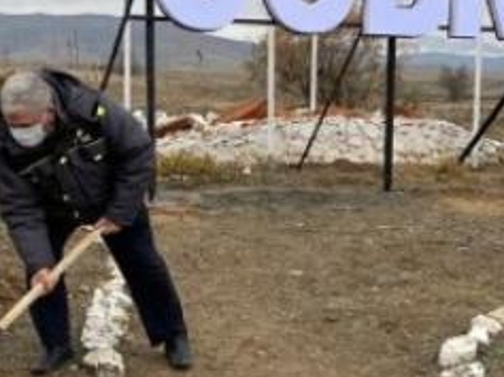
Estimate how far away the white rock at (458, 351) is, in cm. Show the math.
Edge pixels: (437, 355), (478, 344)
True span ≈ 24.4 cm
Apparent span = √((478 − 437)² + (355 − 344)²) = 42 px
Focal length ≈ 1080 px
Distance = focal length × true span ÷ apparent span = 1080 × 24.4 ÷ 42 = 627.4 cm
